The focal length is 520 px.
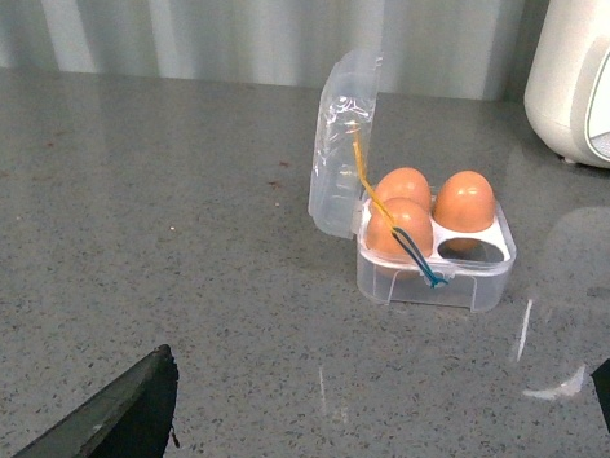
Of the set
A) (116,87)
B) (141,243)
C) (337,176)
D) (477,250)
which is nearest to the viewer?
(337,176)

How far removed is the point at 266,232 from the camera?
40.9 centimetres

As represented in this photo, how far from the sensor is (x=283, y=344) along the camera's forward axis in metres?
0.297

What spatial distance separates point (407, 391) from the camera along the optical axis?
26.6 centimetres

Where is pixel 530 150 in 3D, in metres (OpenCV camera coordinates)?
(0.255, -0.089, 0.572)

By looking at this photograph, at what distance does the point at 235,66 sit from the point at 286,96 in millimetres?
101

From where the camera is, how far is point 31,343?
11.80 inches

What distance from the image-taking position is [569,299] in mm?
335

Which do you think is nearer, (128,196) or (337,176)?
(337,176)

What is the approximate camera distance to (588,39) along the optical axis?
468 millimetres

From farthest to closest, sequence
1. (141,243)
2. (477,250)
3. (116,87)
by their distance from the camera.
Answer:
(116,87) → (141,243) → (477,250)

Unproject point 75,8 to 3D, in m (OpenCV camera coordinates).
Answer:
(-0.329, -0.316, 0.778)

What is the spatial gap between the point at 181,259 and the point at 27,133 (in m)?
0.330

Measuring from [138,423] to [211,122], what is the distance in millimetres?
581

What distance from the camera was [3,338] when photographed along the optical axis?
0.995 feet

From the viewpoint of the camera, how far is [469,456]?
23.1cm

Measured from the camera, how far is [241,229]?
1.349 feet

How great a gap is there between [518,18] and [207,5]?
0.432m

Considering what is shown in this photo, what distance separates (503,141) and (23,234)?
1.633ft

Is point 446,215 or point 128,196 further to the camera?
point 128,196

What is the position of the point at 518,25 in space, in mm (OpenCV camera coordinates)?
(294, -280, 701)

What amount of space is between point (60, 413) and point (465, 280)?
234 millimetres

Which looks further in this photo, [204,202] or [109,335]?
[204,202]
